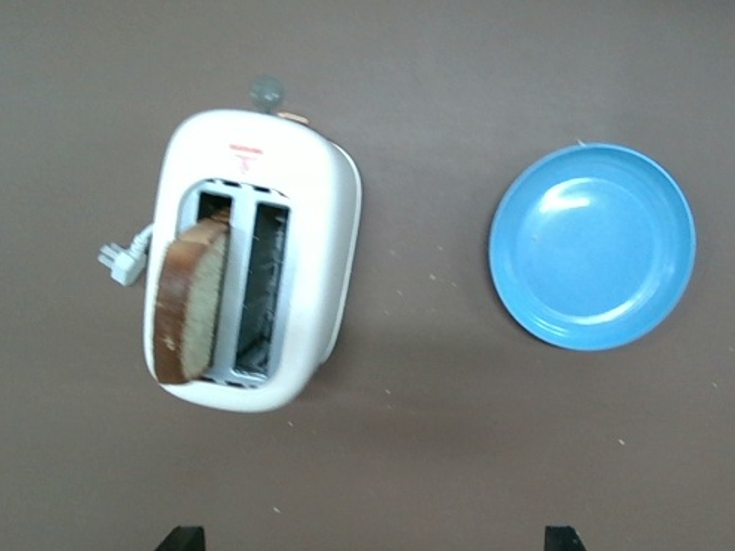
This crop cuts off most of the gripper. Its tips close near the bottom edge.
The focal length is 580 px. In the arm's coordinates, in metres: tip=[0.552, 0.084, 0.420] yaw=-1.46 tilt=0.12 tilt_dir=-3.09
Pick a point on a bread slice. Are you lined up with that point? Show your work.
Bread slice: pixel (195, 262)
Where the gripper would land: (406, 296)
Offset right in the picture ~ -0.125 m
Offset up in the picture ~ 0.060 m
Picture right, in the arm's axes = (cos(yaw), sin(yaw)) = (cos(-1.46), sin(-1.46)) = (0.111, -0.994)
Picture up, in the arm's axes = (-sin(yaw), cos(yaw)) = (0.994, 0.111)
Move = offset right * picture right + offset up * picture up = -0.125 * (0.111, -0.994) + 0.060 * (0.994, 0.111) = (0.046, 0.131) m
Goal = tip + move = (0.552, 0.084) + (0.046, 0.131) = (0.598, 0.215) m
Distance to move = sqrt(0.046**2 + 0.131**2) = 0.139 m
Lined up (within 0.02 m)? 0.139 >= 0.02, so no
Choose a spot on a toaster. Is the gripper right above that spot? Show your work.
Toaster: pixel (254, 170)
Where the gripper would land: (406, 296)
Offset right in the picture ~ -0.101 m
Offset up in the picture ~ 0.119 m
Picture right, in the arm's axes = (cos(yaw), sin(yaw)) = (cos(-1.46), sin(-1.46)) = (0.111, -0.994)
Picture up, in the arm's axes = (-sin(yaw), cos(yaw)) = (0.994, 0.111)
Move = offset right * picture right + offset up * picture up = -0.101 * (0.111, -0.994) + 0.119 * (0.994, 0.111) = (0.107, 0.114) m
Goal = tip + move = (0.552, 0.084) + (0.107, 0.114) = (0.659, 0.198) m
Distance to move = sqrt(0.107**2 + 0.114**2) = 0.156 m
Lined up (within 0.02 m)? 0.156 >= 0.02, so no
